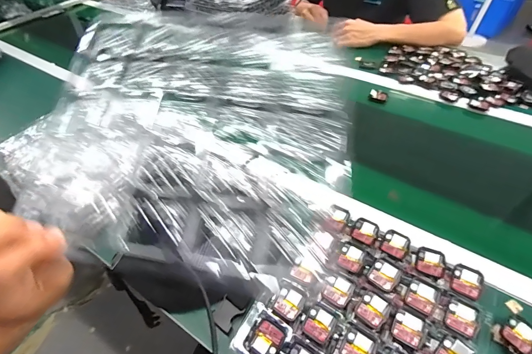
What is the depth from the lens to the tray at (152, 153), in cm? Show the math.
Opposite edges: (0, 153), (348, 153)
Real size across the view ≈ 32.9 cm
Apparent size = 348 - 0 = 348 px
Focal length ≈ 310 px
Depth = focal length * real size / apparent size = 310 * 32.9 / 348 = 29.3 cm
